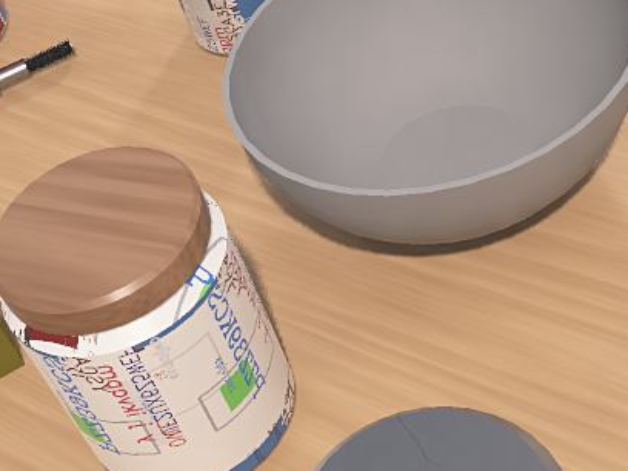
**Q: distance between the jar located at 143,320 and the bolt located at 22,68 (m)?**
0.312 metres

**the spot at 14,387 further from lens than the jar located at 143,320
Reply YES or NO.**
YES

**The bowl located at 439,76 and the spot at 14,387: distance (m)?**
0.235 metres

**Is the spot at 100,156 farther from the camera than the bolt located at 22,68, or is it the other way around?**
the bolt located at 22,68

